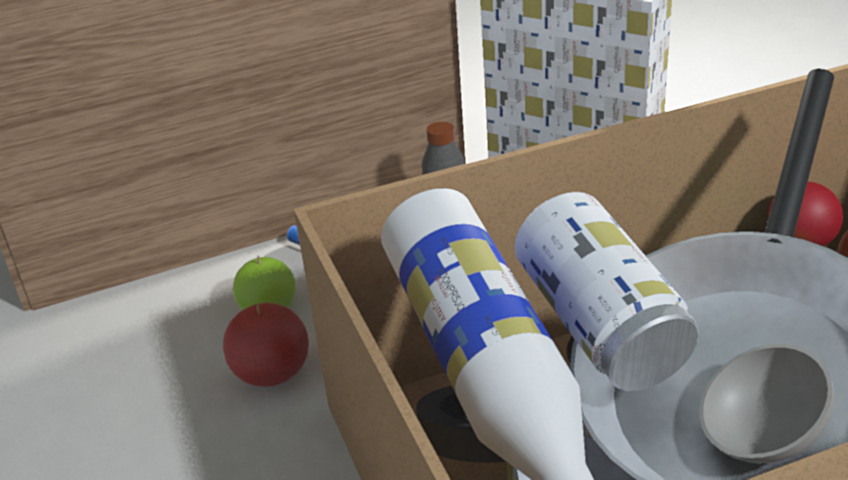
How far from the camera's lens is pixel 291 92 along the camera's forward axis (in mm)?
1117

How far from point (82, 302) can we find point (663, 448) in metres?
0.673

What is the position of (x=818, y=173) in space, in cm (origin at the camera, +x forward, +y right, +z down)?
(102.8, 39.5, -6.7)

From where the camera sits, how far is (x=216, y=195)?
114.3 centimetres

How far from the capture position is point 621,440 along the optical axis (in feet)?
2.466

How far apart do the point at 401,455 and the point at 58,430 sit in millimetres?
441

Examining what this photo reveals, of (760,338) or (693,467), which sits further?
(760,338)

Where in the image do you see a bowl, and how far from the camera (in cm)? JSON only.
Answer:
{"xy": [767, 403], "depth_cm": 74.2}

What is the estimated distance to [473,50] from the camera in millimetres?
1594

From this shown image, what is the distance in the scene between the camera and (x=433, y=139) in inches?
43.41

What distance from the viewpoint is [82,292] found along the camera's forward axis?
1135mm

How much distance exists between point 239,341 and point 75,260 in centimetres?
27.2

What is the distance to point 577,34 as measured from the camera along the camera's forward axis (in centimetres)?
105.7

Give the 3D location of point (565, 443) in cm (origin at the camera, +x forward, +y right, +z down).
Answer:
(64.6, 8.9, 12.8)

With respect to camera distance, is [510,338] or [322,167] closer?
[510,338]

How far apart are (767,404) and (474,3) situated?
1.149 metres

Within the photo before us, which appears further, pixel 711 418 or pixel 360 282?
pixel 360 282

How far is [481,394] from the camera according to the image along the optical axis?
2.192 ft
